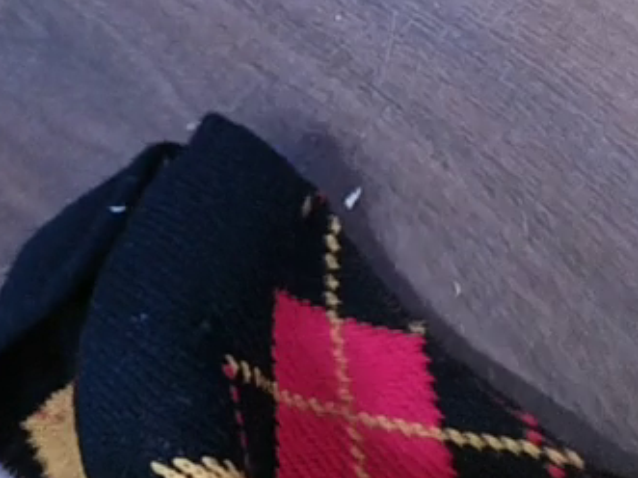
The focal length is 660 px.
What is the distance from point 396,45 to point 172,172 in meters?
0.069

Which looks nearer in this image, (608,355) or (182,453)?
(182,453)

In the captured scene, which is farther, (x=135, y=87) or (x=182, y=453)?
(x=135, y=87)

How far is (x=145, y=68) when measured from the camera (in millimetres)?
150

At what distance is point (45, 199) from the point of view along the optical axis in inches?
5.62

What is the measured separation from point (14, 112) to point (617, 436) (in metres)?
0.157

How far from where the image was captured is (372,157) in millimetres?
139

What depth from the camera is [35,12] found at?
16.0 cm

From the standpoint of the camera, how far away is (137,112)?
0.147 metres

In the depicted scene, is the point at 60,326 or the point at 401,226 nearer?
the point at 60,326

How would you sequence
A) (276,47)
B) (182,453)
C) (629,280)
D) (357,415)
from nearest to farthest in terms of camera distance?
(182,453), (357,415), (629,280), (276,47)

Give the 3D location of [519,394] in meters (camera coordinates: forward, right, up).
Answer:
(0.122, 0.039, -0.030)

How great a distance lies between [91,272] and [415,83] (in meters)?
0.081

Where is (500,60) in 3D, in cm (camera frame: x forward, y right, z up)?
(14.2, 4.2, 3.9)

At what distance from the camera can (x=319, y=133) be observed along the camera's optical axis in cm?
14.1

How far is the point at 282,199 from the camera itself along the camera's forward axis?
4.39 inches

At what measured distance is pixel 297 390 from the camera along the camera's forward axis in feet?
0.332

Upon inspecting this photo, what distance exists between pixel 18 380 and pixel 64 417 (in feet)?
0.037

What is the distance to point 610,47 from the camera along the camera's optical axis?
141 millimetres

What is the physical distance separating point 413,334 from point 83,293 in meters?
0.058

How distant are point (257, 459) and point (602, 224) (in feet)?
0.280

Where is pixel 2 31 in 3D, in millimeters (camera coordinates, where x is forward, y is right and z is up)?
(159, -86, 57)

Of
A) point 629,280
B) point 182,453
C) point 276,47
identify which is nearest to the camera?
point 182,453
